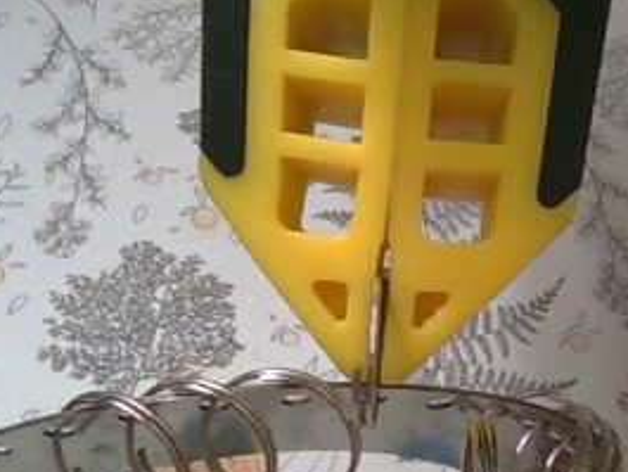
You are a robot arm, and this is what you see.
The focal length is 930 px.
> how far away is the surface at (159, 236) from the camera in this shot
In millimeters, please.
344
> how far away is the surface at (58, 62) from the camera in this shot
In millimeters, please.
386
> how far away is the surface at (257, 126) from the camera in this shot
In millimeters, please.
122
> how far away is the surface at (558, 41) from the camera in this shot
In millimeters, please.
114
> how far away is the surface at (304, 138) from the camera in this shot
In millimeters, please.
122
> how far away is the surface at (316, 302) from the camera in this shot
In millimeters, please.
129
